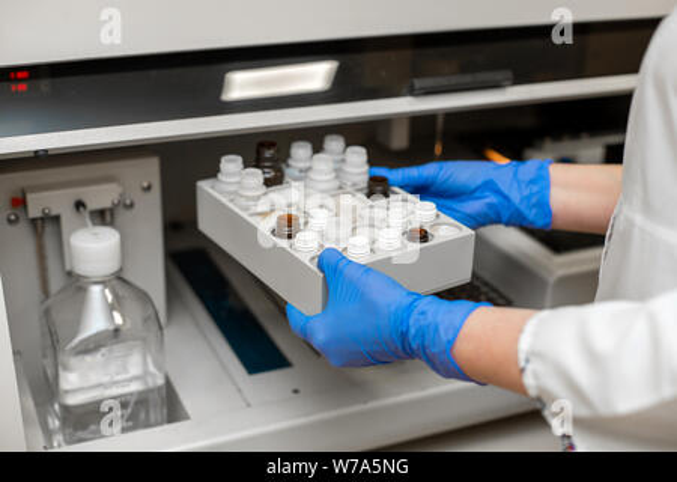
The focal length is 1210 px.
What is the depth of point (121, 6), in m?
1.140
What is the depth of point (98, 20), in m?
1.138
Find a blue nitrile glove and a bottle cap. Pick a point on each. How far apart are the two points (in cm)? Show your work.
Blue nitrile glove: pixel (381, 320), depth ≈ 112.5 cm
Bottle cap: pixel (95, 252), depth ≈ 120.1 cm
Offset in the image plane ≈ 28.8 cm
Depth offset = 120.1 - 112.5 = 7.6 cm
Straight-line distance = √(offset in the image plane² + depth offset²) = √(28.8² + 7.6²) = 29.8 cm
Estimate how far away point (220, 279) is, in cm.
155.1
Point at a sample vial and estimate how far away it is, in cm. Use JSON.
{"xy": [270, 163], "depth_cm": 129.4}
